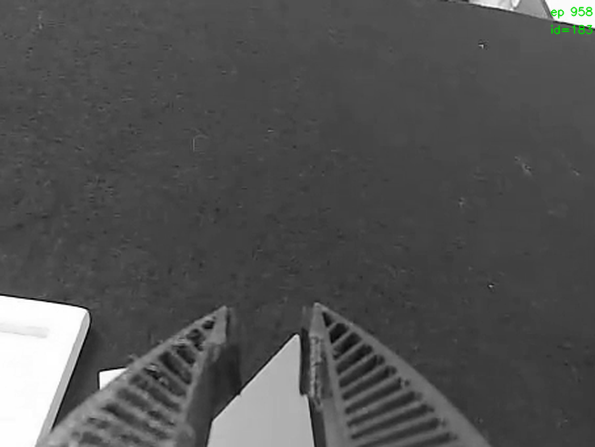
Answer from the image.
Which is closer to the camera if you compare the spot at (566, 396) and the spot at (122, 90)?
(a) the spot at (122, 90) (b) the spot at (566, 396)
(b) the spot at (566, 396)
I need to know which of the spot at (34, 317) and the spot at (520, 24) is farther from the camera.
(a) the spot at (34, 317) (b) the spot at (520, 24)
(b) the spot at (520, 24)
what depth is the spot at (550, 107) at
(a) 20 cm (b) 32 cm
(b) 32 cm
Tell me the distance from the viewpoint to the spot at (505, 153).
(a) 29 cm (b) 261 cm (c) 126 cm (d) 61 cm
(a) 29 cm
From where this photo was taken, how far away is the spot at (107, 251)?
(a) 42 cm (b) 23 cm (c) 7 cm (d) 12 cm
(b) 23 cm
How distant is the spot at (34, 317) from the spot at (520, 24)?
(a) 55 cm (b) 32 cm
(b) 32 cm
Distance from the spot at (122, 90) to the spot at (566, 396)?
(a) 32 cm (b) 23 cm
(b) 23 cm
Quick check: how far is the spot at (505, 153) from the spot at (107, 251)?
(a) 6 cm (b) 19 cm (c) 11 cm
(b) 19 cm
